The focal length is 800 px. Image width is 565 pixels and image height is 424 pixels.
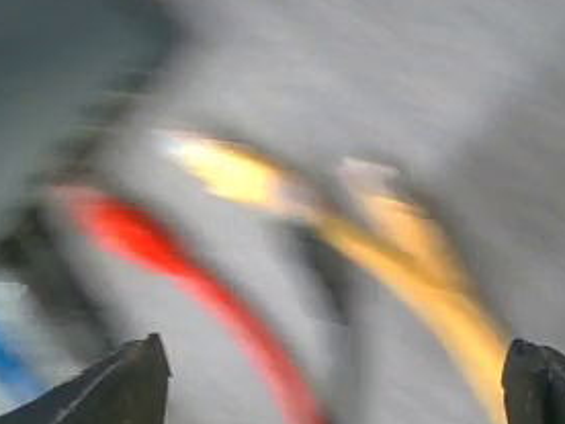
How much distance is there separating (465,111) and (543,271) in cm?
5.1

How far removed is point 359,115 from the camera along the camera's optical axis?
24.4 centimetres

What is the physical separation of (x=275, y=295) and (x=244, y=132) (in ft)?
0.175

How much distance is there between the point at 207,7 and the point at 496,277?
12.4 cm

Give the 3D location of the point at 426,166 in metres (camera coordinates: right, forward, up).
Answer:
(0.043, 0.237, 0.013)

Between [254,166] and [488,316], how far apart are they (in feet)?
0.285

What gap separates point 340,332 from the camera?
9.92 inches

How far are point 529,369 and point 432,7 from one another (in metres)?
0.136

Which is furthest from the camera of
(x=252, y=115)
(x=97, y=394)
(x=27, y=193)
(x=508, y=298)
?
(x=27, y=193)

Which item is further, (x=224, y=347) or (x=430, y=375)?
(x=224, y=347)

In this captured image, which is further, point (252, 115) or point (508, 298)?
point (252, 115)

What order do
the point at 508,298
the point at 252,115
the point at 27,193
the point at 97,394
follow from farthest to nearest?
the point at 27,193 > the point at 252,115 > the point at 508,298 > the point at 97,394

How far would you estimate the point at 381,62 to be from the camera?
0.240m

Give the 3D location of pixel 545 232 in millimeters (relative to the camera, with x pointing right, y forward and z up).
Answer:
(75, 224, -6)

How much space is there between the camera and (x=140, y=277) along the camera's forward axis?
11.04 inches

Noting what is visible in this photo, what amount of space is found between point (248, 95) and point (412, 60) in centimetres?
5.4

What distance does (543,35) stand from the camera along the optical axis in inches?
8.66

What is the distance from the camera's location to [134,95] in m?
0.275

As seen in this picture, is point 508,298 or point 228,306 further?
point 228,306

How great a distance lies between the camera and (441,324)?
9.38 inches

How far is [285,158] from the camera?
10.03 inches

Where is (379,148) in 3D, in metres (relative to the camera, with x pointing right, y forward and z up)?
(0.030, 0.242, 0.019)

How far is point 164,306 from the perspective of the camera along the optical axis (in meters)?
0.277
